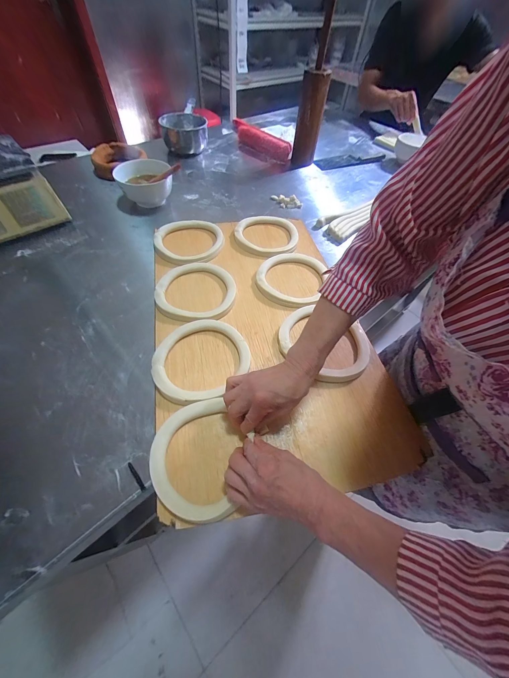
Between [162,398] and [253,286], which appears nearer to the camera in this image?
[162,398]

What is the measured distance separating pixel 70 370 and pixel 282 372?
0.365 metres

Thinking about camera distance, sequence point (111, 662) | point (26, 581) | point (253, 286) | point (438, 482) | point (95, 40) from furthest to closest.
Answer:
point (95, 40) > point (111, 662) > point (253, 286) > point (438, 482) > point (26, 581)

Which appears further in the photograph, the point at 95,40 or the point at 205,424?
the point at 95,40

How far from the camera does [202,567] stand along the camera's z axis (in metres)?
0.885

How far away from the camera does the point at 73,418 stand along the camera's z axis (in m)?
0.385

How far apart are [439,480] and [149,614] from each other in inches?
42.05

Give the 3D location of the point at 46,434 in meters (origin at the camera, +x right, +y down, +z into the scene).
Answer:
(-0.308, 0.142, 0.372)

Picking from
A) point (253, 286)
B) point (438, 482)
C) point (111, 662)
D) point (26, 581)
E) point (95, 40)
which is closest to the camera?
point (26, 581)

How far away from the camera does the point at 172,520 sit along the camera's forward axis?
1.049ft

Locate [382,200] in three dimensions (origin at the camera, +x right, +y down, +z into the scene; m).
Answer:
(0.149, -0.161, 0.292)

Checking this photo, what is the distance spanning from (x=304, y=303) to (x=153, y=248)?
1.339ft

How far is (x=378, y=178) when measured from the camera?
36.14 inches

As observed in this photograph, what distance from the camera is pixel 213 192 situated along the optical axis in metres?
0.791

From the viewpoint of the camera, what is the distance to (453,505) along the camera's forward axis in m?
0.390

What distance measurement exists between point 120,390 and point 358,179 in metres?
1.005

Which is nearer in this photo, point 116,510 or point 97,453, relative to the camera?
point 116,510

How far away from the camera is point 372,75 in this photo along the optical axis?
1.313 meters

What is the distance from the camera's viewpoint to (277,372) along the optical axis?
1.148 ft

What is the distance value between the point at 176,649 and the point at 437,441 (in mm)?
1090

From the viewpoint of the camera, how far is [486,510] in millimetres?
351

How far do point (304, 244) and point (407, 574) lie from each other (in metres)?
0.618

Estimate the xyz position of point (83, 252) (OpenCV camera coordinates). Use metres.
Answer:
(-0.409, -0.207, 0.599)
